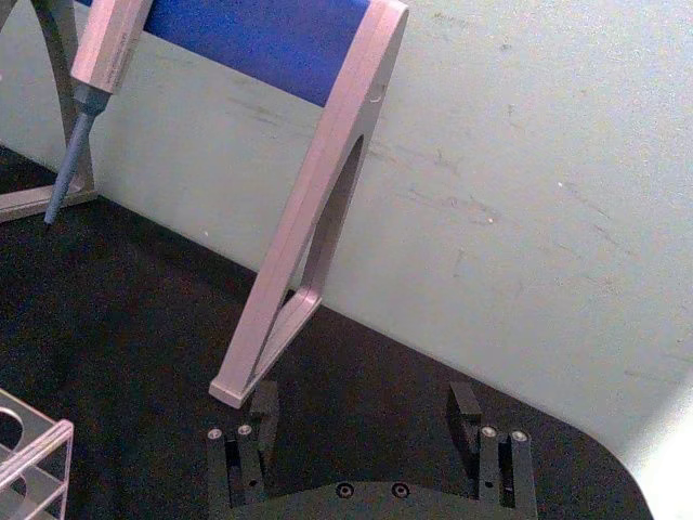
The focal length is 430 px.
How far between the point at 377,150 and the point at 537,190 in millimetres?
143

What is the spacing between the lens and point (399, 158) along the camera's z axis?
386 mm

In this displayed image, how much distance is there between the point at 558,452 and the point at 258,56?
1.323 ft

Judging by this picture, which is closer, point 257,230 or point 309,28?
point 309,28

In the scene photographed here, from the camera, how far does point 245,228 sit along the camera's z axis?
457 mm

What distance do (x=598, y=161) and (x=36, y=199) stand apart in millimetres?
508

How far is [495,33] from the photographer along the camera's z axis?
1.089 ft

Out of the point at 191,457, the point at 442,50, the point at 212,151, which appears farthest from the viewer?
the point at 212,151

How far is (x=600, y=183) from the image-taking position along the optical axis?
0.349 metres

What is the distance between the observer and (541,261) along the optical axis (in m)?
0.382

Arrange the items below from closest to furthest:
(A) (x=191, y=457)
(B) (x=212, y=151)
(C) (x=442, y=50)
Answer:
(A) (x=191, y=457) < (C) (x=442, y=50) < (B) (x=212, y=151)

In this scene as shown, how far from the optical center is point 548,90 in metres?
0.336

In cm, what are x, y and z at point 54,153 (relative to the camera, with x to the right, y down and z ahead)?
(-33.7, -12.5, 49.2)

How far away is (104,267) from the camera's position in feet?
1.240

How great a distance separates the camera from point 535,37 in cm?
32.6

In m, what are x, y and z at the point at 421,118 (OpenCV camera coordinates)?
(0.068, -0.123, 0.369)

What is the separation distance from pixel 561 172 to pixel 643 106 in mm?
72

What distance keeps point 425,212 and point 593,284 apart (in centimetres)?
16.2

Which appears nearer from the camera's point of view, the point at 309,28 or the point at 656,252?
the point at 309,28

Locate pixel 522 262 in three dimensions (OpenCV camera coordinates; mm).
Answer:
(162, 2, 387)

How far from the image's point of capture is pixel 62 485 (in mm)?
185

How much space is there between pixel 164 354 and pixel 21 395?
3.45 inches

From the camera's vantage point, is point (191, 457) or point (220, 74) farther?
point (220, 74)
